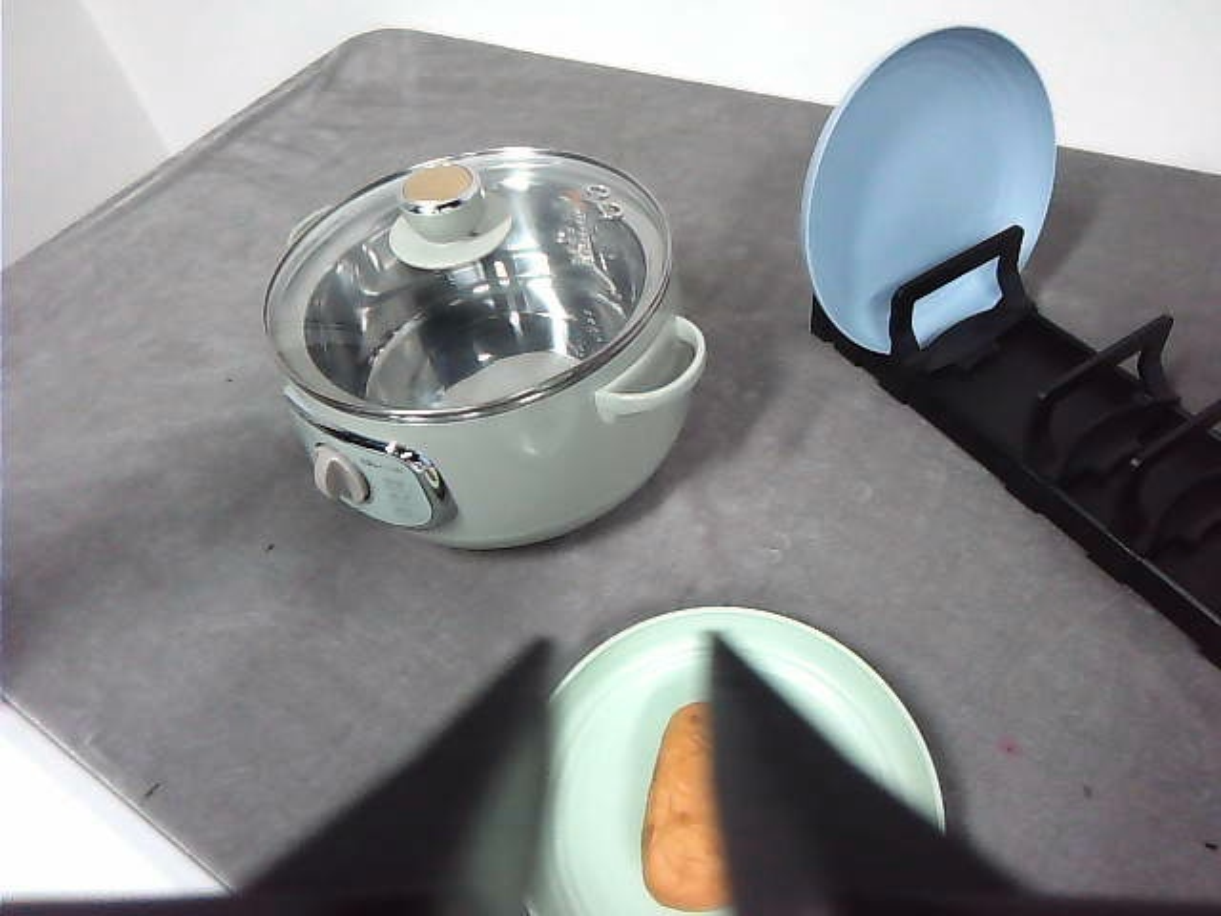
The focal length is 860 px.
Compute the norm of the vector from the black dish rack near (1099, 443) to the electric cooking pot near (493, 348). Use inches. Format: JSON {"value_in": 15.7}
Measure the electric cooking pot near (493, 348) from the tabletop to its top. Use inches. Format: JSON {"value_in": 7.5}
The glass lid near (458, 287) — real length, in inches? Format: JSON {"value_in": 9.3}
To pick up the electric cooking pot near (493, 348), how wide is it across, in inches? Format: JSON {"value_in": 8.7}
